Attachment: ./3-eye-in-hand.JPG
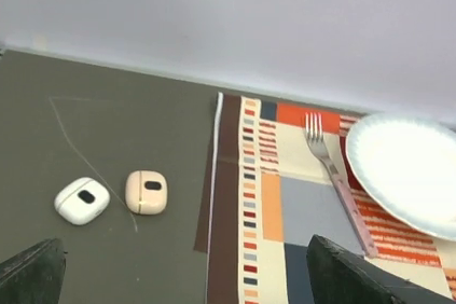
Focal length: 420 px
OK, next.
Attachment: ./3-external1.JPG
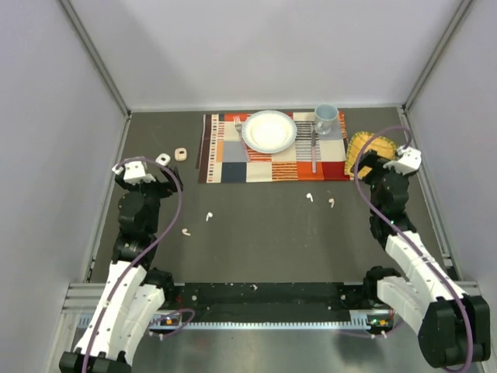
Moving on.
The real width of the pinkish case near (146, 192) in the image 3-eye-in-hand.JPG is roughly 45 millimetres.
